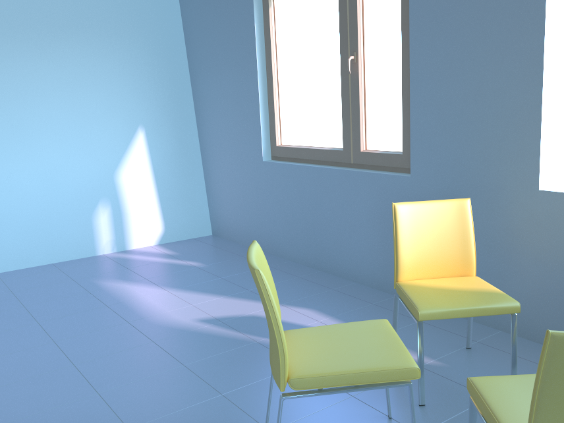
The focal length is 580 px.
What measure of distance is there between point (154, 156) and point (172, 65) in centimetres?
80

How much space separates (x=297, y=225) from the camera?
411 cm

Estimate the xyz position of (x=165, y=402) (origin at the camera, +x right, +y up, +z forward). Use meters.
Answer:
(-0.46, -0.76, 2.32)

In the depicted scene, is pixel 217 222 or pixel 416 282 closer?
pixel 416 282

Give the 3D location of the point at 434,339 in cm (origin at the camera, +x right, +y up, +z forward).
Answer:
(73, -61, 276)

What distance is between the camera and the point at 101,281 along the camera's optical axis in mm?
4000

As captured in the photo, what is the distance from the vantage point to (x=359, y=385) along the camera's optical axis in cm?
171

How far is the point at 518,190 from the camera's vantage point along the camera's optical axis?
2.63 meters

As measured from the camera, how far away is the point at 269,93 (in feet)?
14.0

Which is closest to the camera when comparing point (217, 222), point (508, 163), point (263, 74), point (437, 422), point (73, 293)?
point (437, 422)

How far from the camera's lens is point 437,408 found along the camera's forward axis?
2.16 meters

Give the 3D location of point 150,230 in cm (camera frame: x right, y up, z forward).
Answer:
(-110, -16, 493)

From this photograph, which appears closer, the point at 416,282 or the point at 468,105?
the point at 416,282

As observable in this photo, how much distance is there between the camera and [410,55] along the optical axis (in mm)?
3036

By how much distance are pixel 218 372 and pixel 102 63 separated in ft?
10.1

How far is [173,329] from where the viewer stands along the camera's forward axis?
10.1 ft

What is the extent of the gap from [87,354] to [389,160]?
6.26 ft

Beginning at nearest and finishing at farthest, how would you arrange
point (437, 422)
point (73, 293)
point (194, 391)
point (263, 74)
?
1. point (437, 422)
2. point (194, 391)
3. point (73, 293)
4. point (263, 74)

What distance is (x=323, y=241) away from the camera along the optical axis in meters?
3.89

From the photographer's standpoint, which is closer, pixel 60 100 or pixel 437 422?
pixel 437 422

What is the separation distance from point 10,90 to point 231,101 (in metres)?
1.61

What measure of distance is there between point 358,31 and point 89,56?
2321 millimetres

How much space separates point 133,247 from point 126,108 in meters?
1.14
